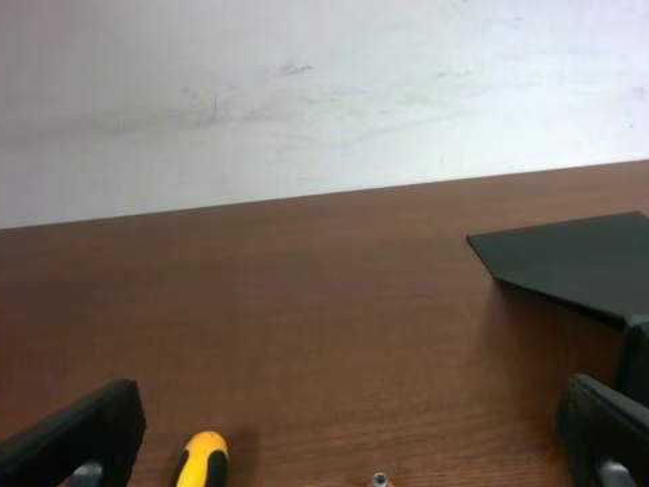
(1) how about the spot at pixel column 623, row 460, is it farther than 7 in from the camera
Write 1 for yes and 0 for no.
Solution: 0
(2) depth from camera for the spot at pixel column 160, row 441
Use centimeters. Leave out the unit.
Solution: 29.9
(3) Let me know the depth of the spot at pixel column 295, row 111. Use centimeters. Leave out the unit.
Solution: 58.5
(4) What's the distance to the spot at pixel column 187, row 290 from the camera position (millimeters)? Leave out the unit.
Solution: 460
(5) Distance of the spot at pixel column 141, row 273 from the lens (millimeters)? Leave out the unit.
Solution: 499
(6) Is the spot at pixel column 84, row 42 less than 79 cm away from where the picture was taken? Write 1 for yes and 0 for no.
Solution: 1
